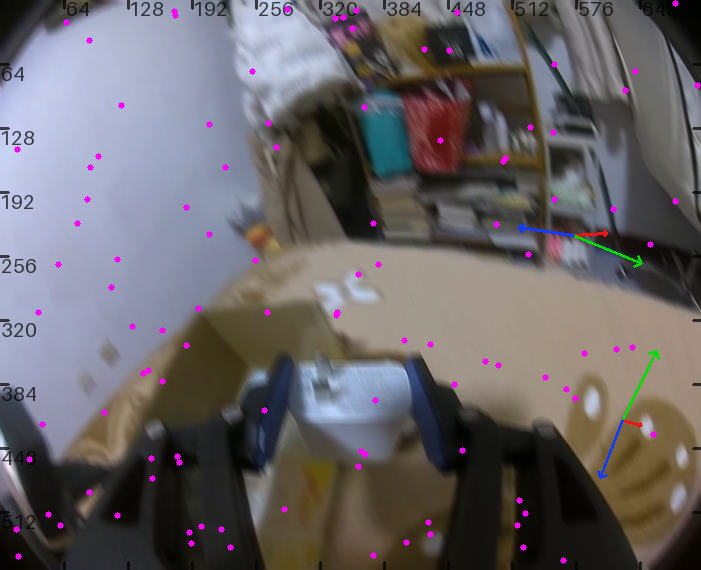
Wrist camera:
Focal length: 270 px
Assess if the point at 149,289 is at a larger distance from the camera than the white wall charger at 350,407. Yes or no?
yes
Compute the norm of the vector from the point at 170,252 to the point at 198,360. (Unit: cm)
Between the point at 170,252 and the point at 198,360, the distance is 102.6 centimeters.
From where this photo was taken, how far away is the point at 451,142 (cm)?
Relative to the camera, the point at 451,142 sits at a depth of 72.1 centimeters.
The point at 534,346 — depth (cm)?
The depth of the point at 534,346 is 23.2 centimeters.
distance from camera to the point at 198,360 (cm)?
The distance between the lens and the point at 198,360 is 23.5 centimeters.
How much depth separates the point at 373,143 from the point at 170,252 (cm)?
The additional distance from the camera to the point at 170,252, beyond the point at 373,143, is 13.2 centimeters.
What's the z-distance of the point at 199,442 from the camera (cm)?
From the viewpoint of this photo, the point at 199,442 is 5.7 centimeters away.
